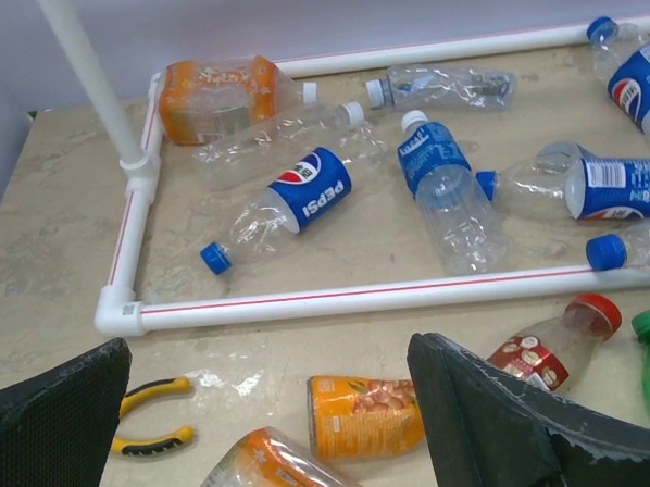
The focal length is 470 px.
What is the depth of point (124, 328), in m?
0.445
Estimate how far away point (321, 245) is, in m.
0.501
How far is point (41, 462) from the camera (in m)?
0.092
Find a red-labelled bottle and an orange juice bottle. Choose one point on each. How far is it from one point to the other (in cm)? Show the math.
Red-labelled bottle: pixel (544, 356), depth ≈ 35.5 cm
Orange juice bottle: pixel (223, 95), depth ≈ 56.5 cm
Difference across the image ≈ 39.1 cm
Depth difference = 56.5 - 35.5 = 21.0 cm
Distance = √(difference across the image² + depth difference²) = √(39.1² + 21.0²) = 44.4 cm
